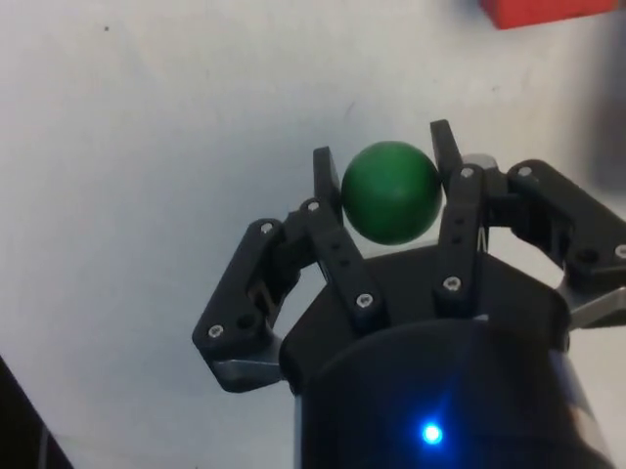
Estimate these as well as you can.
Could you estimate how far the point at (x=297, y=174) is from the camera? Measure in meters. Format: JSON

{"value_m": 0.373}

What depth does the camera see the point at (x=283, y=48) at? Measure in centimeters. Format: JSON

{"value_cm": 32.6}

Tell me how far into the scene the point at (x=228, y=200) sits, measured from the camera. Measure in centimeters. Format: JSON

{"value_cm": 38.7}

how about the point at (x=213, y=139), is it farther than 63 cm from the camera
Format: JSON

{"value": false}

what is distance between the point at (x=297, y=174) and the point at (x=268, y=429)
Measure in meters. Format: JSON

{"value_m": 0.260}

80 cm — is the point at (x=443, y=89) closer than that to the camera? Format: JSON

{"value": true}

